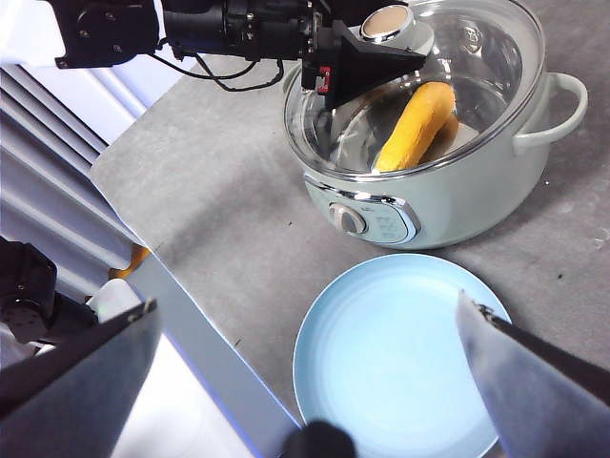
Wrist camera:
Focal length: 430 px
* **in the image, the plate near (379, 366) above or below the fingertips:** below
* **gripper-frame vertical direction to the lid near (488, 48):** up
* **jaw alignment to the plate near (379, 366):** right by 63 millimeters, down by 192 millimeters
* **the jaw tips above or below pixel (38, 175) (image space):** below
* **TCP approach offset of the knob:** 258 millimeters
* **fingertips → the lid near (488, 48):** 387 millimeters
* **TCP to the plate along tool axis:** 209 millimeters
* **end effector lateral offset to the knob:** right by 32 millimeters
